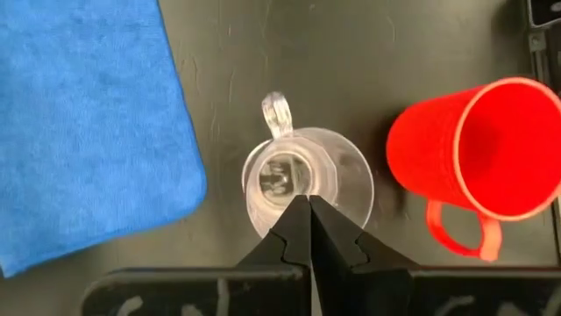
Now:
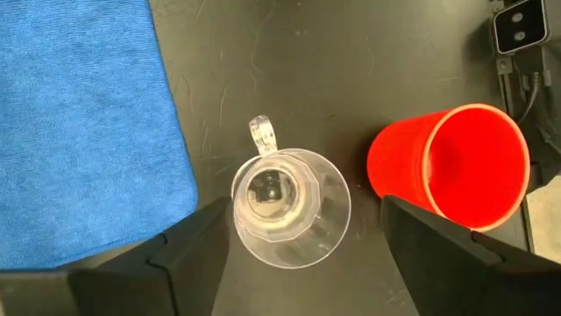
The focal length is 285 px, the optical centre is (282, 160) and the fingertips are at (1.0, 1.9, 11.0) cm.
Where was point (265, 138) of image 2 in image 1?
[279, 116]
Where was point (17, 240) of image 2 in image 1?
[19, 226]
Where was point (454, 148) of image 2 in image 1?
[488, 128]
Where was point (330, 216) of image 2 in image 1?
[350, 201]
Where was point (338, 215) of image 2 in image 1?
[359, 199]
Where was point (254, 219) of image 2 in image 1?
[267, 206]
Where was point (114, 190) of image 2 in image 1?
[119, 175]
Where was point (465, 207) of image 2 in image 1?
[499, 192]
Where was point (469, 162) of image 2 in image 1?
[503, 144]
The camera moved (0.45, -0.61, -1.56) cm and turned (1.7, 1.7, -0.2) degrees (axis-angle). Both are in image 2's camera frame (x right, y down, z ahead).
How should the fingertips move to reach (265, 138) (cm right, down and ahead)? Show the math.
In image 1: (279, 116)
Lens distortion: small
Without the rotation = (279, 116) rotated by (-1.7, -1.7, 0.2) degrees = (271, 125)
Shift in y = 125 - 138 = -13 px
Pixels from centre = 125 - 160 = -35 px
Depth = (focal length * move down - pixels from centre * move ahead) / shift = (285 * (-0.61) - (-35) * (-1.56)) / (-13) = (-173.85 - 54.6) / (-13) = -228.45 / (-13) = 17.6 cm
Right of the camera = (x - centre x) * depth / focal length = (265 - 282) * 17.6 / 285 = -1.0 cm
Down from the camera = (y - centre y) * depth / focal length = (138 - 160) * 17.6 / 285 = -1.4 cm
Offset = (right, down, depth) - fingertips = (-1.0, -1.4, 17.6) - (1.0, 1.9, 11.0) = (-2.0, -3.3, 6.6) cm
Between the fingers? no
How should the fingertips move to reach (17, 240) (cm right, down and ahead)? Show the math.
In image 1: (19, 226)
Lens distortion: small
Without the rotation = (19, 226) rotated by (-1.7, -1.7, 0.2) degrees = (1, 236)
Shift in x = 1 - 17 = -16 px
Pixels from centre = 1 - 282 = -281 px
Depth = (focal length * move right - pixels from centre * move ahead) / shift = (285 * 0.45 - (-281) * (-1.56)) / (-16) = (128.25 - 438.36) / (-16) = -310.11 / (-16) = 19.4 cm
Right of the camera ≈ -18.3 cm
Down from the camera ≈ 5.5 cm
Offset = (right, down, depth) - fingertips = (-18.3, 5.5, 19.4) - (1.0, 1.9, 11.0) = (-19.3, 3.6, 8.4) cm
Between the fingers? no
